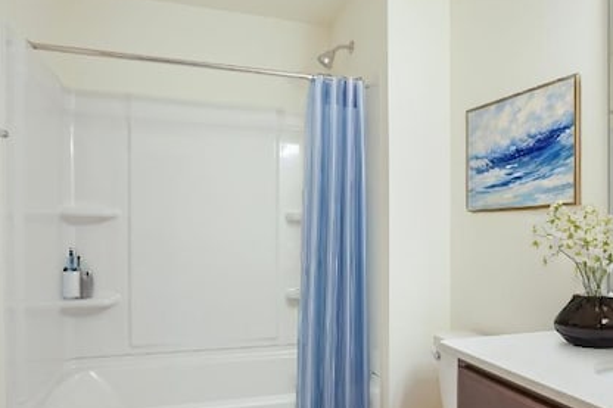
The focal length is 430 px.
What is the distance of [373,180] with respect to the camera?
213 cm

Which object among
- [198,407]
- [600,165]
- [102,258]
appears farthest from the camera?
[102,258]

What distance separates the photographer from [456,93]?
203 centimetres

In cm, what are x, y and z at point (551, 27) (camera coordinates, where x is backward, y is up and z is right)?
(-154, 62, 86)

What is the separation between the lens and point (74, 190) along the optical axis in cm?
253

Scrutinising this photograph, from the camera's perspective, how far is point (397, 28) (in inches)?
79.4

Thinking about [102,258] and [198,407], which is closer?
[198,407]

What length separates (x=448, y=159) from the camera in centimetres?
205

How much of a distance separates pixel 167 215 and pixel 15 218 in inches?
35.1

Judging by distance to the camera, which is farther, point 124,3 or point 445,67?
point 124,3

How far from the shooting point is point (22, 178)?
6.27 ft

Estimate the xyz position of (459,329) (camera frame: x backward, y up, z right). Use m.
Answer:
(-1.91, -0.57, 0.69)

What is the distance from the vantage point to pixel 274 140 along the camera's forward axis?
9.32 feet

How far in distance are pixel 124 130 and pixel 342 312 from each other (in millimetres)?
1659

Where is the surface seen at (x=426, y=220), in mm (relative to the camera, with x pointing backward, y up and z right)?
(-2003, -79, 561)

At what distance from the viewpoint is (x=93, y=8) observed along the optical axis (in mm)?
2568

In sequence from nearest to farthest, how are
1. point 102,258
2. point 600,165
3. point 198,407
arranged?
1. point 600,165
2. point 198,407
3. point 102,258

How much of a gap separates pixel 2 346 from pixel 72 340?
0.84 meters

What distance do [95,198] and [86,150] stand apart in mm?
272

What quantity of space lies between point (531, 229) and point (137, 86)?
224 cm

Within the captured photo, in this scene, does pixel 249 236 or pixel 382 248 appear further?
pixel 249 236

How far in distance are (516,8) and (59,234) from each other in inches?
95.6

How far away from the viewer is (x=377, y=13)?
7.00 feet
